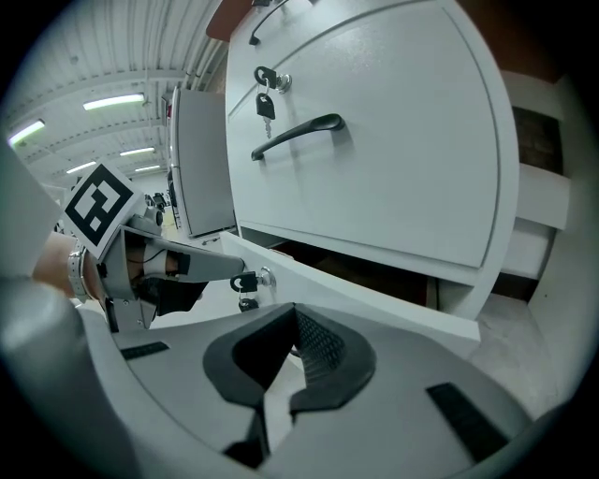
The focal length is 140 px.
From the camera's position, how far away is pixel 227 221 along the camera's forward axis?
141.6cm

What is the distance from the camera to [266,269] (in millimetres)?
129

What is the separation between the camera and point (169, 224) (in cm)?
238.8

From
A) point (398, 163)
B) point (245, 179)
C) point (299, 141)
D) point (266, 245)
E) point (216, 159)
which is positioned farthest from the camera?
point (216, 159)

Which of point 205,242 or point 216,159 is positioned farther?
point 216,159

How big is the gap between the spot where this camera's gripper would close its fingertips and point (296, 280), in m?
0.02

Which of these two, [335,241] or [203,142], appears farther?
[203,142]

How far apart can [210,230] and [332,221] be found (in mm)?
1478

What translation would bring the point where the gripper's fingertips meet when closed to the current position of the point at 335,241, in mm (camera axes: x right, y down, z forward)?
(39, -46, 7)

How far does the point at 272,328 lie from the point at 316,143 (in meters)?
0.14

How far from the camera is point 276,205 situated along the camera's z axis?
6.08 inches

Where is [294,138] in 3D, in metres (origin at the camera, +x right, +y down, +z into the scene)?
(-0.002, -0.084, 0.112)

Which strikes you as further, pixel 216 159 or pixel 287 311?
pixel 216 159

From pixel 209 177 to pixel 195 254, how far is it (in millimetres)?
1422

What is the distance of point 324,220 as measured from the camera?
0.12 m

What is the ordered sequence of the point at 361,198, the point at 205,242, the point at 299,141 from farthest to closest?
the point at 205,242 → the point at 299,141 → the point at 361,198

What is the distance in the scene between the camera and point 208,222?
1.26 meters

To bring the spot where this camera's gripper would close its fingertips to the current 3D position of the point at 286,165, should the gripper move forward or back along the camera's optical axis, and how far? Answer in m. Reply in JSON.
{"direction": "forward", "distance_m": 0.021}

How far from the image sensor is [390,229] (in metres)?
0.08

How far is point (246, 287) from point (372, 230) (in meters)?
0.12

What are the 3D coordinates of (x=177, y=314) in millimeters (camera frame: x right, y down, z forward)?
(-405, 275, 354)

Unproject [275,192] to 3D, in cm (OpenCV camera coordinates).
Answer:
(-2.3, -4.5, 15.0)

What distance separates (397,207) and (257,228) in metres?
0.17

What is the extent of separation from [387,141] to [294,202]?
91 millimetres

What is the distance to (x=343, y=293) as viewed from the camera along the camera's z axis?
0.08m

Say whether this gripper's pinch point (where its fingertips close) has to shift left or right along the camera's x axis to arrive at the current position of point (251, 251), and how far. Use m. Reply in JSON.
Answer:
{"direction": "left", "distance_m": 0.041}

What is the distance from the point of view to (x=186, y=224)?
43.80 inches
